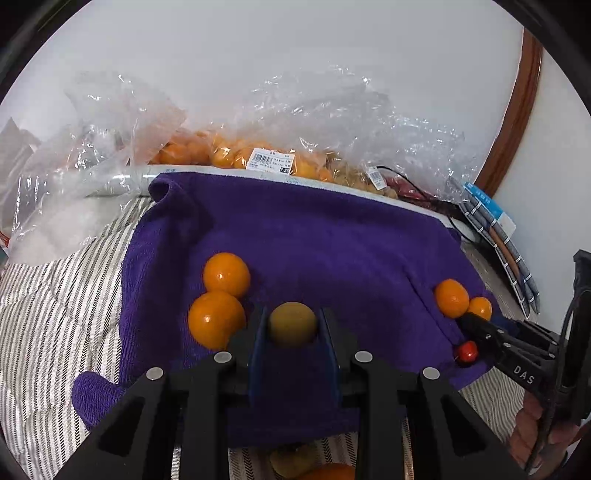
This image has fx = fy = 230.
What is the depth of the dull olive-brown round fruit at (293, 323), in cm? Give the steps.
Actual size ≈ 2.2 cm
Opposite edges: (293, 302), (293, 346)
Apparent size = 346 − 302 = 44 px
Distance from the camera = focal length × actual size / apparent size = 230 × 2.2 / 44 = 11.5 cm
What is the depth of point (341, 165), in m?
0.30
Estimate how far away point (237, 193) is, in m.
0.20
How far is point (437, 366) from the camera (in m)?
0.15
